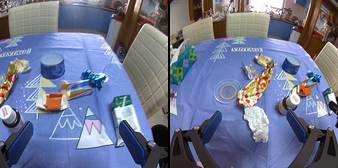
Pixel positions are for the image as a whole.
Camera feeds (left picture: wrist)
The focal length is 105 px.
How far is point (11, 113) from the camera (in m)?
0.163
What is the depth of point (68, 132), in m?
0.221
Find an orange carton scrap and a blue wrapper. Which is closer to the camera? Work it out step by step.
Orange carton scrap: at (53, 102), depth: about 22.9 cm
Blue wrapper: at (94, 77), depth: about 28.6 cm
Depths: 22.9 < 28.6
Closer to the camera: orange carton scrap
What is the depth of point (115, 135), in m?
0.223
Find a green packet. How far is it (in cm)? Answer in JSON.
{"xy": [124, 113], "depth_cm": 22.4}
